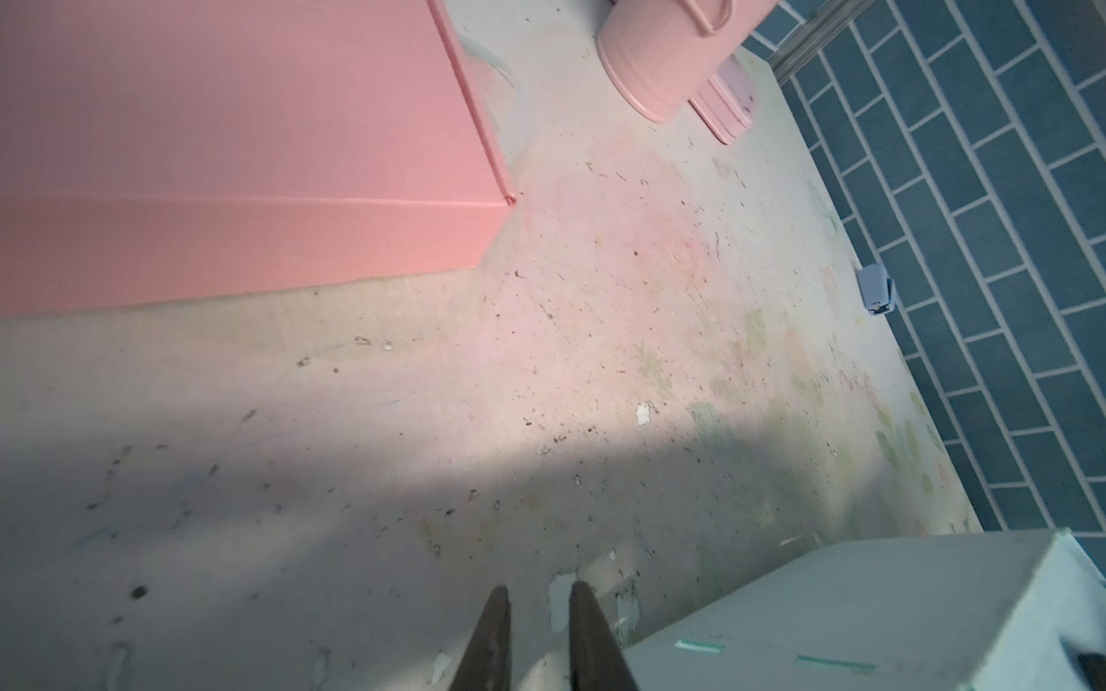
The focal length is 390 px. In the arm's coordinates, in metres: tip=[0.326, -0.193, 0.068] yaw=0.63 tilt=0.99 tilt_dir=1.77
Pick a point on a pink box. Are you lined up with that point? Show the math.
Pink box: pixel (236, 145)
Going straight down, the gripper lands at: (445, 586)
Error right in the picture: about -0.084 m
Error up in the picture: about 0.105 m
Picture right, in the arm's axes = (cos(yaw), sin(yaw)) = (cos(0.63), sin(0.63)) = (0.808, 0.589)
Picture up, in the arm's axes = (-sin(yaw), cos(yaw)) = (-0.589, 0.808)
Move = error right * picture right + error up * picture up = -0.084 * (0.808, 0.589) + 0.105 * (-0.589, 0.808) = (-0.130, 0.035) m
Goal = tip + move = (0.326, -0.193) + (-0.130, 0.035) = (0.196, -0.158) m
Distance to move = sqrt((-0.130)^2 + 0.035^2) = 0.135 m
Lined up (within 0.02 m)? 0.135 >= 0.02, so no
